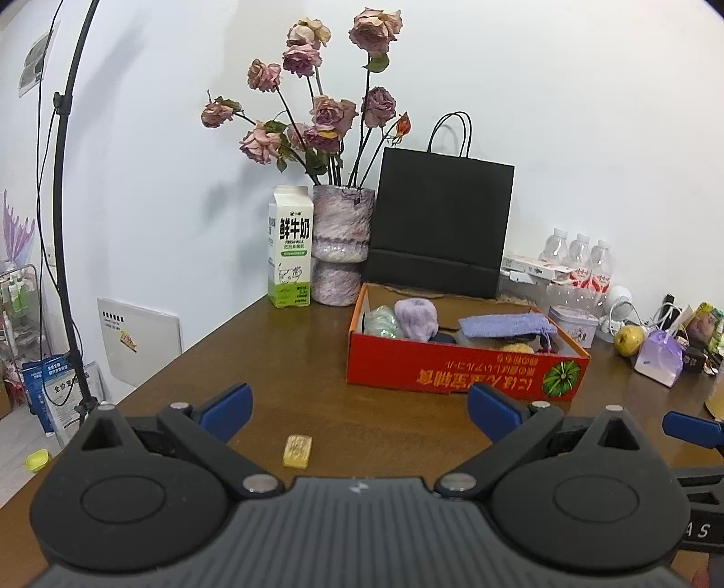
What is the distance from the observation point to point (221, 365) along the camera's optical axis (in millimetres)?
420

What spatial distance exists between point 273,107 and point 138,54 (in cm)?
61.2

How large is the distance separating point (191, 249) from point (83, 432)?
89.0cm

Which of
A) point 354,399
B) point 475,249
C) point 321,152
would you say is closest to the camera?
point 354,399

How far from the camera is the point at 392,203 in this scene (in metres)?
0.62

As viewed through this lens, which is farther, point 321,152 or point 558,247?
point 558,247

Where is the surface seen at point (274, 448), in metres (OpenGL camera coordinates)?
(-0.080, -0.138, -0.289)

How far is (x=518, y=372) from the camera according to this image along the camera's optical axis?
0.39m

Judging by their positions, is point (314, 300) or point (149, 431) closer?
point (149, 431)

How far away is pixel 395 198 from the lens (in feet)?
2.01

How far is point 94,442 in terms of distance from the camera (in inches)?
2.58

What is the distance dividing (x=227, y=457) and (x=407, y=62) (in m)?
0.81

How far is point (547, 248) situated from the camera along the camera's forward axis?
0.68 metres

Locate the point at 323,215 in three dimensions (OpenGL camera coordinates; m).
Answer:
(-0.070, 0.165, -0.628)

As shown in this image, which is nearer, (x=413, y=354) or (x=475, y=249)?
(x=413, y=354)

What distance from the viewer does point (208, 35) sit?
0.65 meters

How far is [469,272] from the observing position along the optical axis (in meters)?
0.62

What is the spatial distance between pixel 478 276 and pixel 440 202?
0.16 meters

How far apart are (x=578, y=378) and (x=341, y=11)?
0.90 meters

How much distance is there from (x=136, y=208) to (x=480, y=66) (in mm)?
1016

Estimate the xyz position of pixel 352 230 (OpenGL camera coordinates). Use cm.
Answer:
(-1.5, 13.5, -63.5)

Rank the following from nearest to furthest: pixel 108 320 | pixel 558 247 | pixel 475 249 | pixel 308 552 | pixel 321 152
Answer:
pixel 308 552 < pixel 321 152 < pixel 475 249 < pixel 558 247 < pixel 108 320

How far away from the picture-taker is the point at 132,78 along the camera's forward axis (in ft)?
2.35
